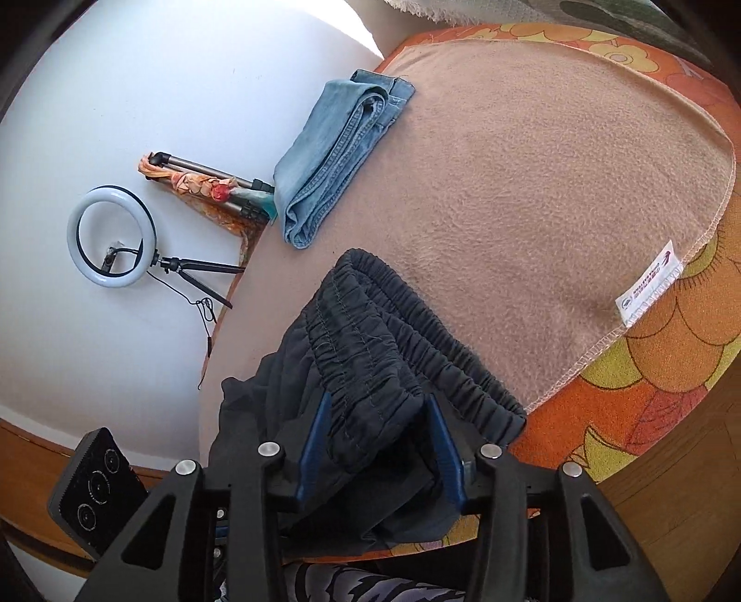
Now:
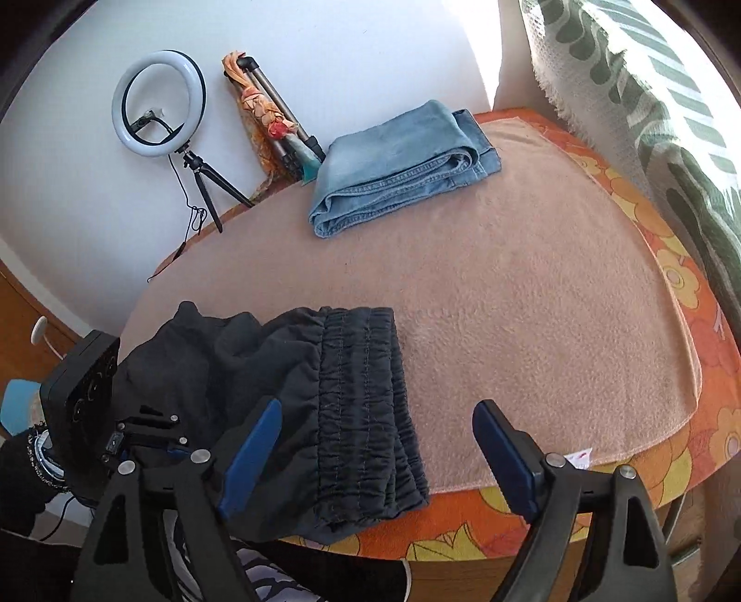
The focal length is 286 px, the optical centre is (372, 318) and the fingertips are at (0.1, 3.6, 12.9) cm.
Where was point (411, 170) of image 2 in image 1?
[340, 140]
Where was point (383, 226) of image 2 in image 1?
[347, 201]
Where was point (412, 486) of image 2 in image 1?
[492, 405]
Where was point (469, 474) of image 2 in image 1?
[559, 363]
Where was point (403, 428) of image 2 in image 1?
[455, 356]
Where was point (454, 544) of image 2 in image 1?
[588, 462]
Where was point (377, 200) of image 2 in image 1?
[329, 184]
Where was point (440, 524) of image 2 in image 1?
[559, 446]
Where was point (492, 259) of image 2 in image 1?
[450, 152]
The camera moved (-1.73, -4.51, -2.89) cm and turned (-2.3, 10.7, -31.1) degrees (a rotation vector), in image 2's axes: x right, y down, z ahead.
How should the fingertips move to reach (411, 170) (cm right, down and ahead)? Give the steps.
Same point in image 1: (340, 140)
Lens distortion: too large to triangulate
Depth ≈ 29.3 cm
Right of the camera ≈ 4.5 cm
Down from the camera ≈ -16.9 cm
From the fingertips = (right, down, depth) − fingertips = (4.5, -16.9, 29.3) − (0.1, 3.6, 12.9) = (4.4, -20.5, 16.4) cm
Would the fingertips close on that exact spot? no
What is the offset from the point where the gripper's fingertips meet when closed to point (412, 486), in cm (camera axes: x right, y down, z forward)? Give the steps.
Same point in image 1: (492, 405)
Lens distortion: too large to triangulate
Depth ≈ 14.2 cm
Right of the camera ≈ 2.3 cm
Down from the camera ≈ 9.6 cm
From the fingertips = (right, down, depth) − fingertips = (2.3, 9.6, 14.2) − (0.1, 3.6, 12.9) = (2.2, 6.0, 1.3) cm
Would the fingertips close on that exact spot? no
